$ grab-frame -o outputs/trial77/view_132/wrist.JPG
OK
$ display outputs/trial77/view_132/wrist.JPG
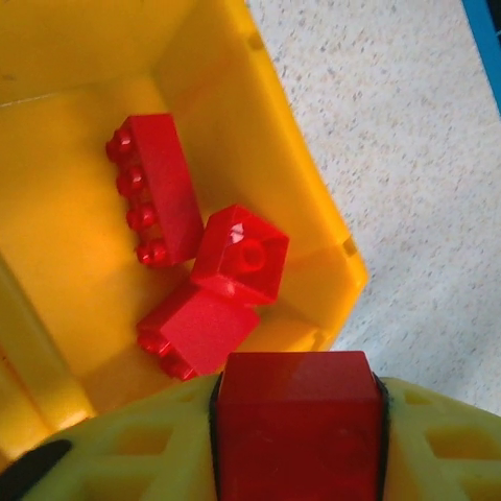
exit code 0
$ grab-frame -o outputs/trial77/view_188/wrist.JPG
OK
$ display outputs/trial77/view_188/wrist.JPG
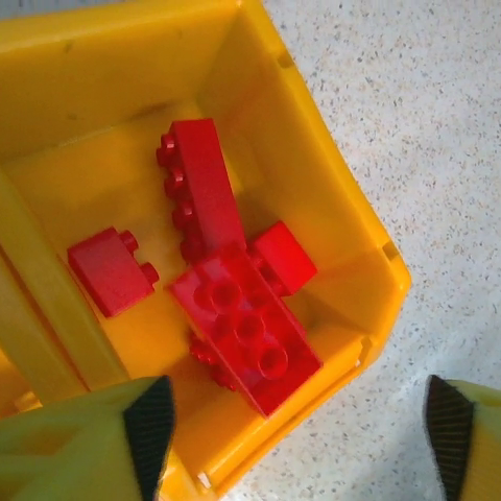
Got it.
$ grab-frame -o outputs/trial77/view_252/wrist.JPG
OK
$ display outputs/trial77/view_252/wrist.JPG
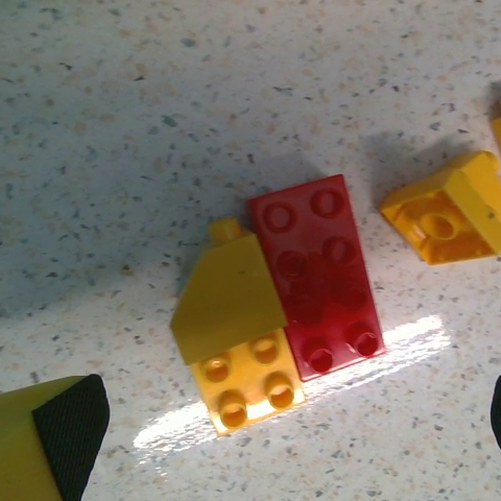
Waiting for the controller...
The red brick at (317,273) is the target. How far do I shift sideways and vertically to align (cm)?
right by 0.5; up by 0.6
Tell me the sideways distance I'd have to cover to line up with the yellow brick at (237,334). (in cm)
left by 1.8
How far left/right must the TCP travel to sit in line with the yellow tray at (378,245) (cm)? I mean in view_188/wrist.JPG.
right by 3.2
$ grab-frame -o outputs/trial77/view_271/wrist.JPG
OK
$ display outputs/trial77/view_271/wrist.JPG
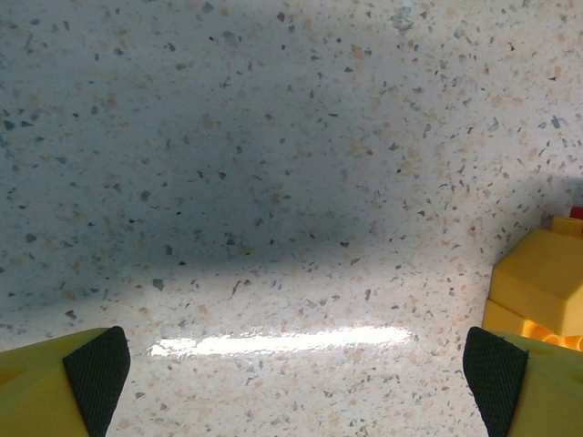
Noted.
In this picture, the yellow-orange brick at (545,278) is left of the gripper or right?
right
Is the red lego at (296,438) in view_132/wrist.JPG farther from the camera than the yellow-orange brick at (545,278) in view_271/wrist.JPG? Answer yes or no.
No
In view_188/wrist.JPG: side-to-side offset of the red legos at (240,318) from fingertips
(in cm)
left by 2.4
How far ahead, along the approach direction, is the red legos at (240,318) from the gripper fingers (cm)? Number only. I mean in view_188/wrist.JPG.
6.3
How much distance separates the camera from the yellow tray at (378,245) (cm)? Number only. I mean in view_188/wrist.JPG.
16.7
